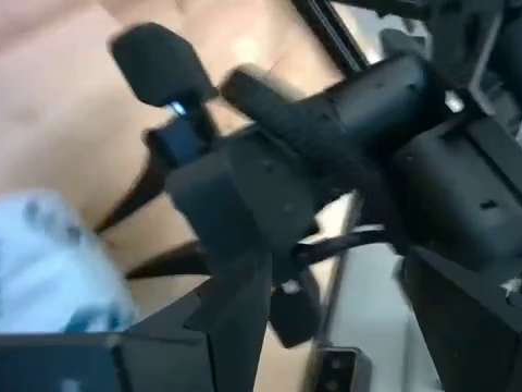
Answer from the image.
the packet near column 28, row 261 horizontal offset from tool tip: 137 mm left
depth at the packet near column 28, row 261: 158 mm
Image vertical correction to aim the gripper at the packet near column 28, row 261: down
